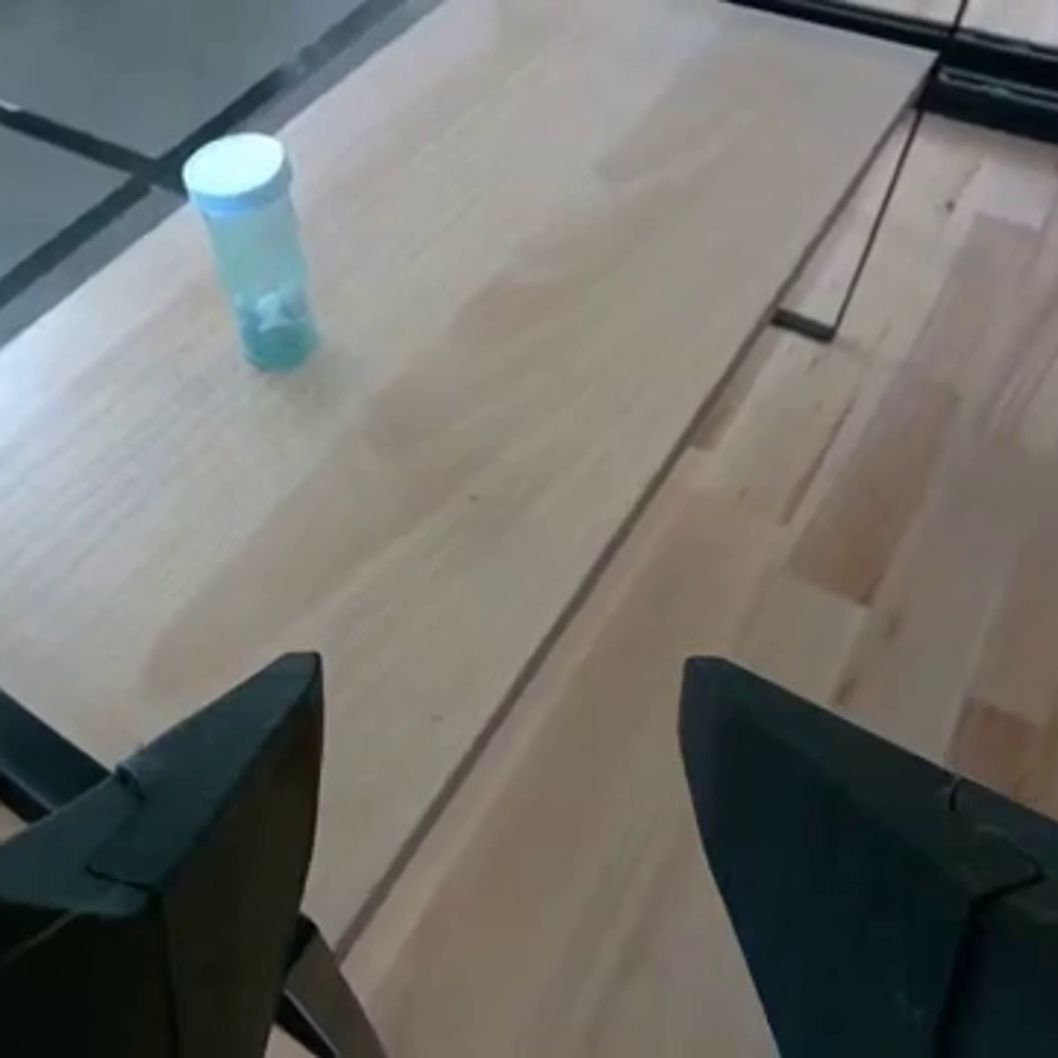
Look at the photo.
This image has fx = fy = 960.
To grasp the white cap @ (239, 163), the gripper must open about 1.0 in.
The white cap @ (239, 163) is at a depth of 9.5 in.
